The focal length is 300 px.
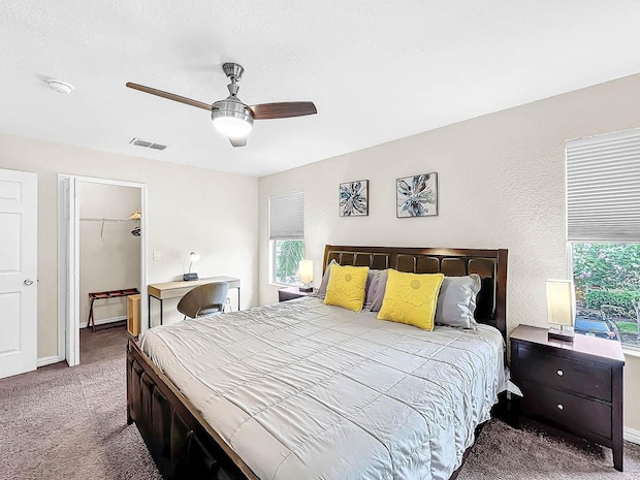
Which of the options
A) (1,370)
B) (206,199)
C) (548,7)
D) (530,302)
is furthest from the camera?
(206,199)

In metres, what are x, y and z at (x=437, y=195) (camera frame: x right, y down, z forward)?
(1.23, -0.46, 3.13)

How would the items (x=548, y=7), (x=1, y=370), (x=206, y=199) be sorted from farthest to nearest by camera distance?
1. (x=206, y=199)
2. (x=1, y=370)
3. (x=548, y=7)

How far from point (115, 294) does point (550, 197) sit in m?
6.04

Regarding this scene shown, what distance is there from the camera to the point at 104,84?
2251mm

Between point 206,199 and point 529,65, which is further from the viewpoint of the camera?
point 206,199

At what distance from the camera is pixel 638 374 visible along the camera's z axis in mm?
2095

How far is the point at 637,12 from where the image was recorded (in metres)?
1.58

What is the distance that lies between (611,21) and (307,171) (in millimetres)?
3445

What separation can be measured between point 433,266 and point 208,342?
215cm

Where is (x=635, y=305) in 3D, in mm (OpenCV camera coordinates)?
(2346, 484, 2200)

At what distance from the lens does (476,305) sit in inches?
103

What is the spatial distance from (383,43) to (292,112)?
683mm

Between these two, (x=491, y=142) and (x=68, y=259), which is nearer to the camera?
(x=491, y=142)

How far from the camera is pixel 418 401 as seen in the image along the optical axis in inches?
53.4

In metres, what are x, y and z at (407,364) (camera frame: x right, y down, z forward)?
(0.50, 0.71, 1.69)

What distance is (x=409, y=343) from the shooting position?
2048 millimetres

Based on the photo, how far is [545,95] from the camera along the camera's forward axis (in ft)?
7.95

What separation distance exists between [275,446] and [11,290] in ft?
12.5

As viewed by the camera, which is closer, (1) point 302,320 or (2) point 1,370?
(1) point 302,320

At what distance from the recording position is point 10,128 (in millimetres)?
3115

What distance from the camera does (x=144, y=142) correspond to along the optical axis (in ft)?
11.7

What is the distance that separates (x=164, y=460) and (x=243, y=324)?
105cm
